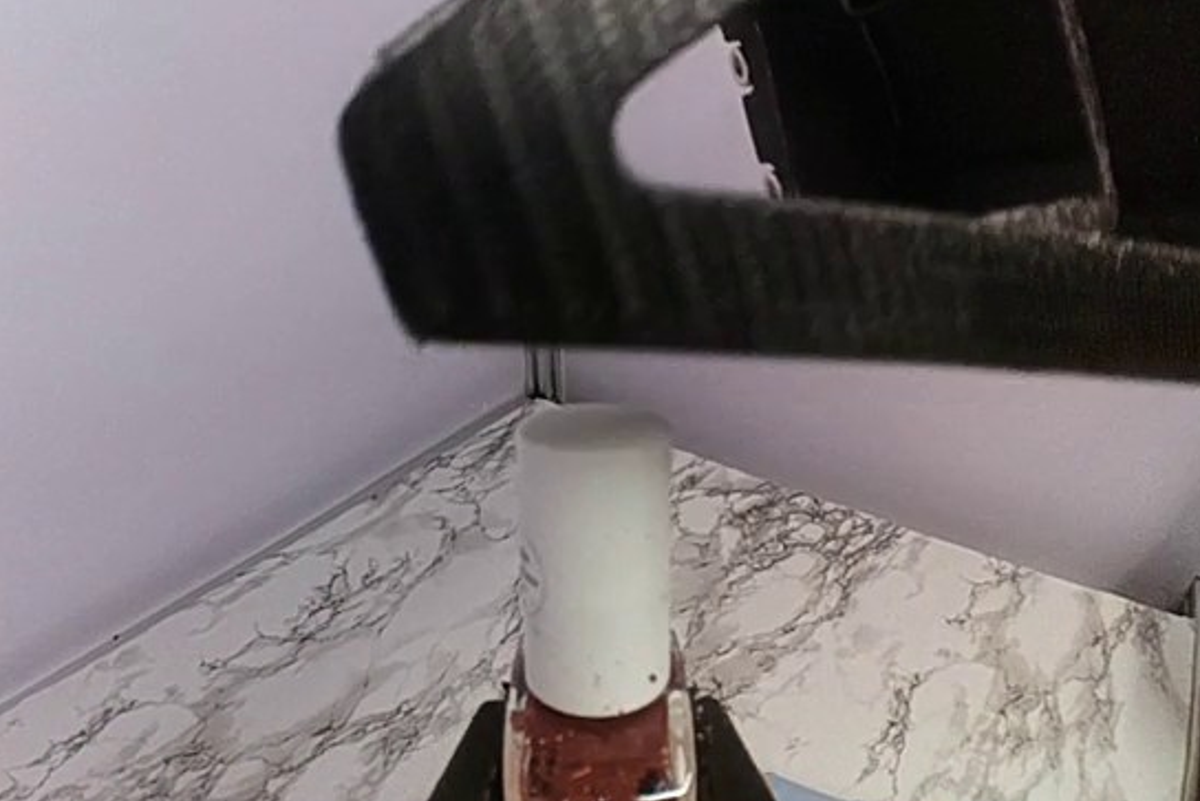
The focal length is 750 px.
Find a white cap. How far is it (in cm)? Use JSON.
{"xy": [592, 462], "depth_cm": 6.6}
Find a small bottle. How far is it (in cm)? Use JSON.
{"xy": [596, 749], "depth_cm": 6.9}
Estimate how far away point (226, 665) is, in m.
0.474
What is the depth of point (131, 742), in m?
0.398
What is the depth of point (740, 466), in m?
0.754
